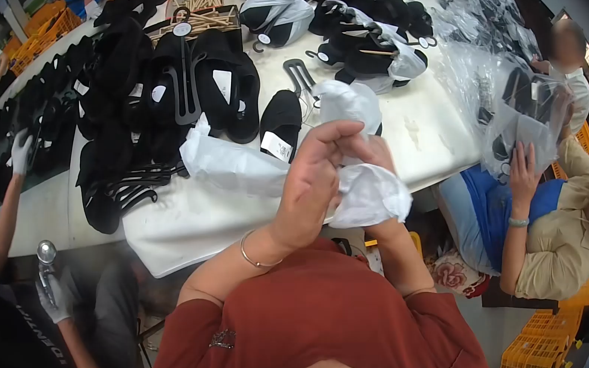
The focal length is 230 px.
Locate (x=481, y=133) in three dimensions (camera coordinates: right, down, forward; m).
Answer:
(0.676, -0.180, 0.606)

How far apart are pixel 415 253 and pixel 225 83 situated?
473 mm

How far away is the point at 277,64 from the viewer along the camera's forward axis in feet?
1.984

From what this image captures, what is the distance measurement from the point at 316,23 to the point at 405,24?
443 mm

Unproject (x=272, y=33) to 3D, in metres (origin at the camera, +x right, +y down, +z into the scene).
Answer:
(-0.067, -0.464, 0.595)

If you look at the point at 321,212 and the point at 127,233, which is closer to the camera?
the point at 321,212

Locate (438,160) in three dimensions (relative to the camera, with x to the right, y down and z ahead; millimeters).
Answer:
(432, -70, 591)

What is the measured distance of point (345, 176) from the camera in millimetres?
217

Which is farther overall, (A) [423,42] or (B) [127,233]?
(A) [423,42]

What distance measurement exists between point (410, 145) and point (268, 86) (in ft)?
1.394

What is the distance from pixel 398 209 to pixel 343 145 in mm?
77

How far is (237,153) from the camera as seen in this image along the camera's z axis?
1.009 feet

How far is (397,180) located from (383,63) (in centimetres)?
51.5

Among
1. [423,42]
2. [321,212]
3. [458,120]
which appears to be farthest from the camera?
[458,120]

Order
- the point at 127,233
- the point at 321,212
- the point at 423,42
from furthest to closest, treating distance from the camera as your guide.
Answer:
the point at 423,42, the point at 127,233, the point at 321,212

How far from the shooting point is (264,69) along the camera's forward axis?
59.9 cm

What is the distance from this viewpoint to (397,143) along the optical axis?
578mm

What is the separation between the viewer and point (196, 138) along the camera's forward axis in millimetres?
364

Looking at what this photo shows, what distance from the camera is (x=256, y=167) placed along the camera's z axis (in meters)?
0.289

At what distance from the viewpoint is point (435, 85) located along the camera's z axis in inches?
27.31

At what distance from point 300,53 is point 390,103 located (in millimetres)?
312

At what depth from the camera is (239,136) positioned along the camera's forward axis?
0.505 meters

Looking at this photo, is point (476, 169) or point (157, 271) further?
point (476, 169)
